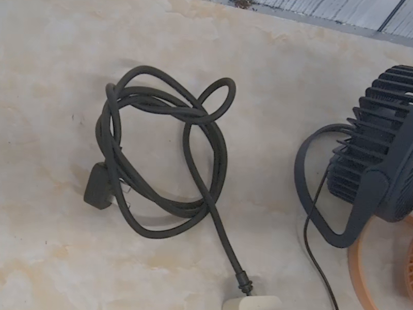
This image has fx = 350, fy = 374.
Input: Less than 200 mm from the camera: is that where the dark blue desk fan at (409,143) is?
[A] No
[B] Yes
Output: [A] No
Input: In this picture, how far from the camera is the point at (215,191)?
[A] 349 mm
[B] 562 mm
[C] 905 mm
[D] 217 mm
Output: [A] 349 mm
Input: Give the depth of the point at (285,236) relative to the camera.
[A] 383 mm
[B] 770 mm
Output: [A] 383 mm
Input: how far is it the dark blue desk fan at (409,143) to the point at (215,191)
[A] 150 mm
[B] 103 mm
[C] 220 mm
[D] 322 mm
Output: [A] 150 mm
